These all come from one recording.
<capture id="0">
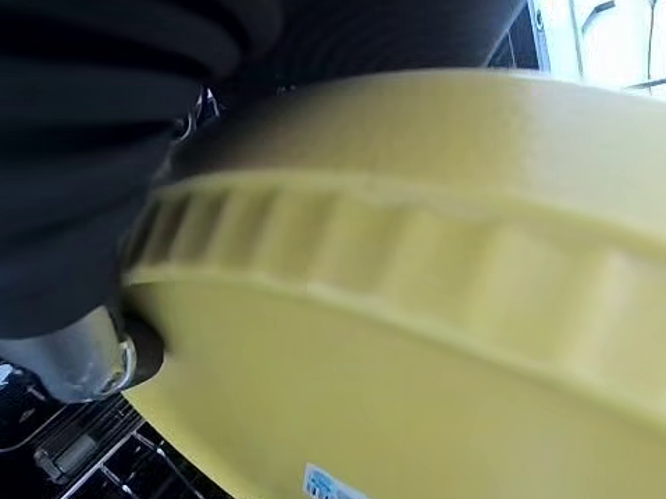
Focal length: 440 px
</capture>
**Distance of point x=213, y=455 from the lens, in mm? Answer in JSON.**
{"answer_mm": 175}

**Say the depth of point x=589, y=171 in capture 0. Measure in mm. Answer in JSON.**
{"answer_mm": 57}

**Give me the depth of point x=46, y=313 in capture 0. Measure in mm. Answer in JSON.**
{"answer_mm": 73}

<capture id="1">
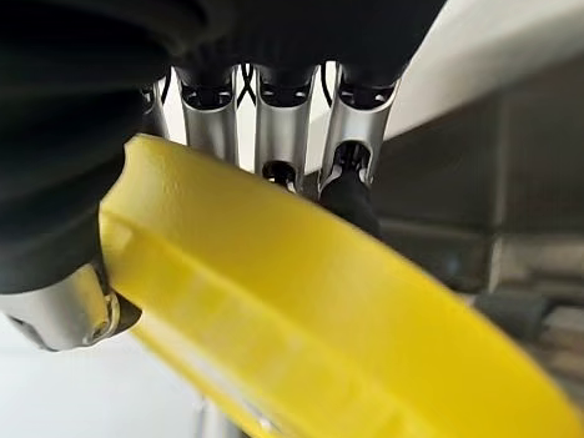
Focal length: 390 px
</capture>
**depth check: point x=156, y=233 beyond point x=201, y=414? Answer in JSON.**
{"answer": false}

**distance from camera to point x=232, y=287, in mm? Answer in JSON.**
{"answer_mm": 71}

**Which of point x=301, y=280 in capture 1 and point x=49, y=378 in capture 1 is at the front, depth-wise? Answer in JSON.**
{"answer": "point x=301, y=280 in capture 1"}

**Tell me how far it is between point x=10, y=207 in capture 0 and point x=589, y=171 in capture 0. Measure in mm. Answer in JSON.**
{"answer_mm": 71}

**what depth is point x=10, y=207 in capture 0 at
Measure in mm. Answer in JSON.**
{"answer_mm": 52}

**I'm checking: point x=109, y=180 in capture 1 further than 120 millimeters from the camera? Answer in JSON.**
{"answer": false}

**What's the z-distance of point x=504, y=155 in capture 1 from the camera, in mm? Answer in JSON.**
{"answer_mm": 171}

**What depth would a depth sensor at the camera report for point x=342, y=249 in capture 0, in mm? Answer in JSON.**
{"answer_mm": 64}

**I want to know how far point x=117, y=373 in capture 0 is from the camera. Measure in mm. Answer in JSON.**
{"answer_mm": 104}

